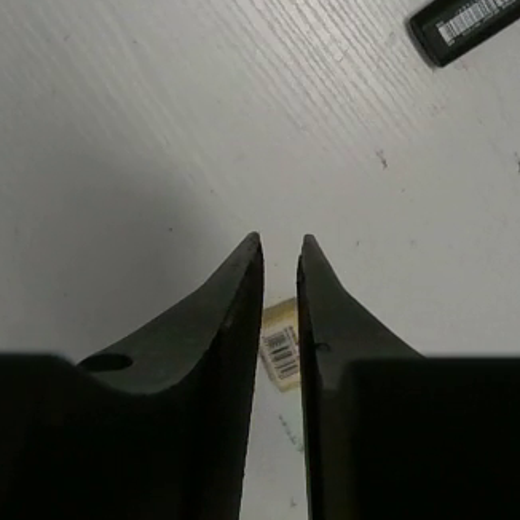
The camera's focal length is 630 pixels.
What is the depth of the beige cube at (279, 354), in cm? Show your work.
True size ≈ 3.6 cm
Edge pixels: (277, 304), (281, 392)
Apparent size = √((281 − 277)² + (392 − 304)²) = 88 px
Depth = focal length × true size / apparent size = 630 × 3.6 / 88 = 25.8 cm
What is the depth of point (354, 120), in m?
0.256
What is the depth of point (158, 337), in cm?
8.7
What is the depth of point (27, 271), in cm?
24.5
